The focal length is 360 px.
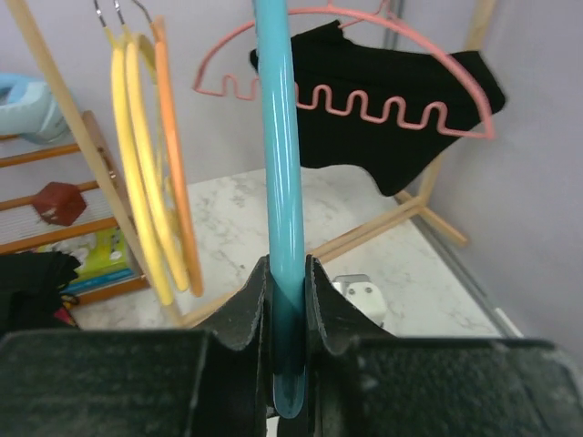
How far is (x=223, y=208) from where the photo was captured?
892 mm

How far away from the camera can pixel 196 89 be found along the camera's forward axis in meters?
0.797

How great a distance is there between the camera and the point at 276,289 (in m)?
0.114

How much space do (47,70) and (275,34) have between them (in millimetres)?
282

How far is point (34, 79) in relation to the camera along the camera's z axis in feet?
1.911

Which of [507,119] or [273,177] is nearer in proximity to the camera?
[273,177]

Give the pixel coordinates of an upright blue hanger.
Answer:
(280,137)

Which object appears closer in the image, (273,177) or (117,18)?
(273,177)

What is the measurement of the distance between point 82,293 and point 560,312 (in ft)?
2.860

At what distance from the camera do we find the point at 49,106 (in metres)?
0.540

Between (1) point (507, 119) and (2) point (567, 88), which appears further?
(1) point (507, 119)

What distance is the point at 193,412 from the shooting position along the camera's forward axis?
1.44 inches

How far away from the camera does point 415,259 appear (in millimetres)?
763

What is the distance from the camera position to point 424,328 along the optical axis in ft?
2.132

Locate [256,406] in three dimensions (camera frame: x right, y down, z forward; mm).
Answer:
(-7, 35, 66)

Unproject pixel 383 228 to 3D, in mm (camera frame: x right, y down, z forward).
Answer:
(201, 20, 818)

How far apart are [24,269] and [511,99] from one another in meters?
0.771

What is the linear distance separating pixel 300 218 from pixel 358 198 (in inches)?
32.01
